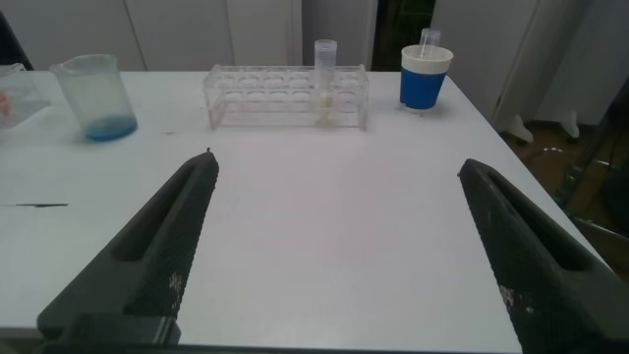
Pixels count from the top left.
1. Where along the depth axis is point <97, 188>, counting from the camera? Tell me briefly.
The scene depth at point <97, 188> is 38.1 cm.
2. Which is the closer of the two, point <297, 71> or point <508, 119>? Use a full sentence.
Between point <297, 71> and point <508, 119>, the one more in the foreground is point <297, 71>.
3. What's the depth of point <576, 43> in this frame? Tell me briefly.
The z-distance from the camera to point <576, 43> is 155.4 cm.
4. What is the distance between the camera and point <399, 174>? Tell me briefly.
Point <399, 174> lies at roughly 39.7 cm from the camera.
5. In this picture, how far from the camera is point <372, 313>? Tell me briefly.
Point <372, 313> lies at roughly 25.9 cm from the camera.
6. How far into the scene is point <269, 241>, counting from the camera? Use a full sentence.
Seen from the camera, point <269, 241> lies at a depth of 31.6 cm.
